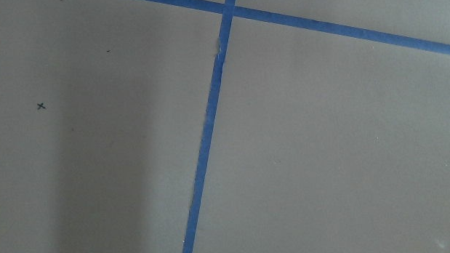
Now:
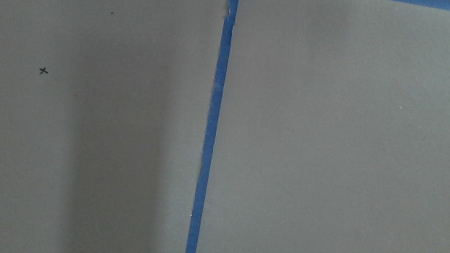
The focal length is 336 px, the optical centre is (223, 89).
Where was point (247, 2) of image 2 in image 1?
[236, 41]
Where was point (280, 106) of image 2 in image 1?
[268, 138]
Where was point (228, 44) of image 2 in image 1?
[219, 80]
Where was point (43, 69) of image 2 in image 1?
[41, 104]
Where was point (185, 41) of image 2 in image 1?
[178, 77]
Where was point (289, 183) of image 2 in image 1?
[276, 209]
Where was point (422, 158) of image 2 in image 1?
[397, 184]
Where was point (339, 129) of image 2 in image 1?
[321, 158]
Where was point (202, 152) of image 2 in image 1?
[194, 182]
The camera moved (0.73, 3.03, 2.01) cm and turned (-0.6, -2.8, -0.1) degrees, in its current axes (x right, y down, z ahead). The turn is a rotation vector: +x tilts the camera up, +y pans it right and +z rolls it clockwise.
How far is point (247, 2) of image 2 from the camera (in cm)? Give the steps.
In image 1: (236, 41)
Lens distortion: small
Corrected for the turn = (236, 41) rotated by (0.6, 2.8, 0.1) degrees = (253, 37)
Shift in y = 37 - 2 = 35 px
Pixels from centre = 37 - 89 = -52 px
Depth = (focal length × move down - pixels from centre × move ahead) / shift = (336 × 3.03 - (-52) × 2.01) / 35 = (1018.08 - (-104.52)) / 35 = 1122.6 / 35 = 32.1 cm
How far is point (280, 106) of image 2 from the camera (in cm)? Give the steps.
In image 1: (268, 138)
Lens distortion: small
Corrected for the turn = (268, 138) rotated by (0.6, 2.8, 0.1) degrees = (285, 135)
Shift in y = 135 - 106 = 29 px
Pixels from centre = 135 - 89 = 46 px
Depth = (focal length × move down - pixels from centre × move ahead) / shift = (336 × 3.03 - 46 × 2.01) / 29 = (1018.08 - 92.46) / 29 = 925.62 / 29 = 31.9 cm
